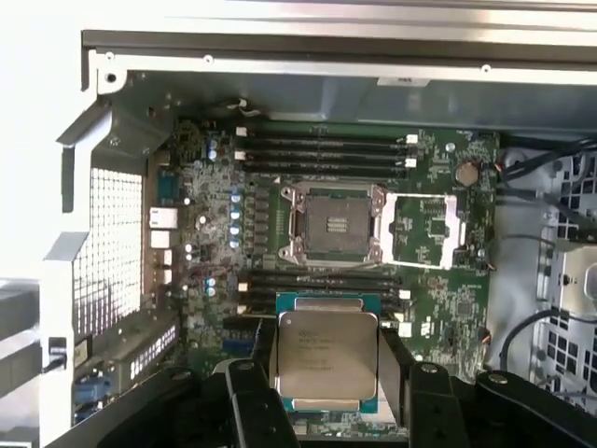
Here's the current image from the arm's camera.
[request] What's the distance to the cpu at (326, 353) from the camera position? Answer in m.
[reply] roughly 0.159 m
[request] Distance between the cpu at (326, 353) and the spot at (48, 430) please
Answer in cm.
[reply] roughly 16.1 cm
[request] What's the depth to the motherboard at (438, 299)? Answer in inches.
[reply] roughly 13.4 in
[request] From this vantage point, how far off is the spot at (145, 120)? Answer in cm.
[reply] roughly 24.1 cm
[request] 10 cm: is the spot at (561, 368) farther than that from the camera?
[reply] yes
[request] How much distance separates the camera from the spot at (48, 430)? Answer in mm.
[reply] roughly 196 mm
